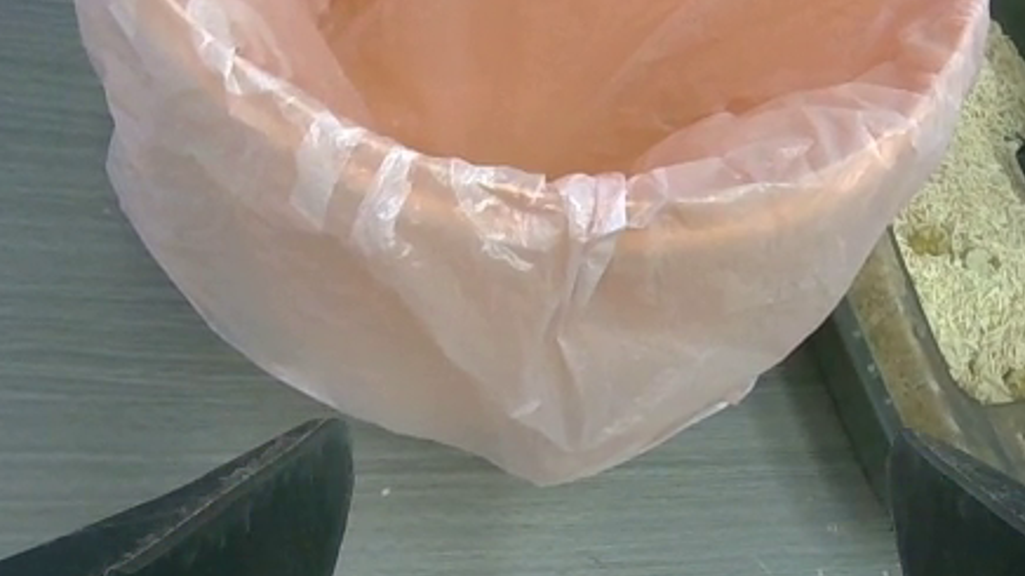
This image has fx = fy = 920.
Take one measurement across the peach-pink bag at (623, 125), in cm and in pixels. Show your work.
Physical size ≈ 20.4 cm
Edge pixels: (116, 125), (950, 125)
Size in the image = 950 − 116 = 834 px
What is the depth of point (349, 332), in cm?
24.7
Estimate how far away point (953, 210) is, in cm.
50.6
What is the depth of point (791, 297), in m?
0.238
